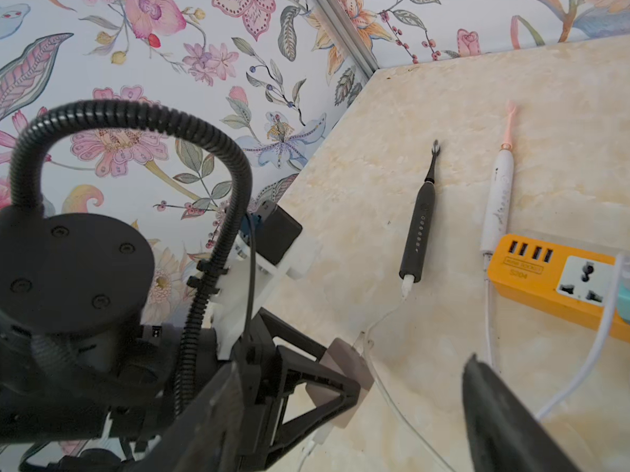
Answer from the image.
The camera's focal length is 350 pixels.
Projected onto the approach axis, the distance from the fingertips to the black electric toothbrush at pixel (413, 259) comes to 26.6 cm.
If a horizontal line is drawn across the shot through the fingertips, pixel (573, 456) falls below it.
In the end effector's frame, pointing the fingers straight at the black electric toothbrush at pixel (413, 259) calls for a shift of 6.5 cm right and 16.2 cm down.
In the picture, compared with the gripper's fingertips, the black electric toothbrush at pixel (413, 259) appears higher.
